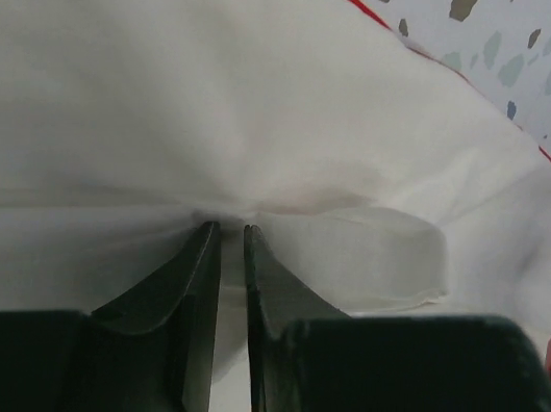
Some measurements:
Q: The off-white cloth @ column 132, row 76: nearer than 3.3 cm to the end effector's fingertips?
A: no
